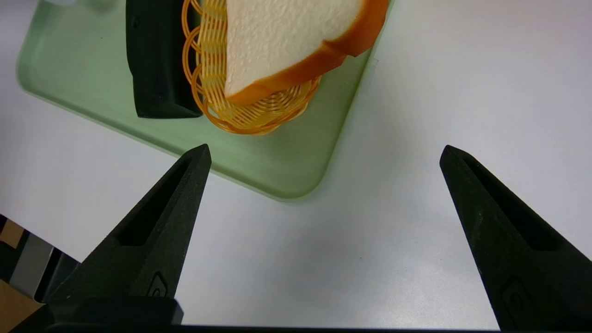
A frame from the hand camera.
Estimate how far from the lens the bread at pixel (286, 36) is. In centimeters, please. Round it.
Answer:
About 20 cm.
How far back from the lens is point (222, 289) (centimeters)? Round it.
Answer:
About 27 cm.
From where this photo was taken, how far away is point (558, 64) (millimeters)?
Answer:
About 220 mm.
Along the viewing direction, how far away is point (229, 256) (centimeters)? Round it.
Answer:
About 27 cm.
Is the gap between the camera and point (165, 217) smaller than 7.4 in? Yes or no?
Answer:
Yes.
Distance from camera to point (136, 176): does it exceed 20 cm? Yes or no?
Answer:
Yes.
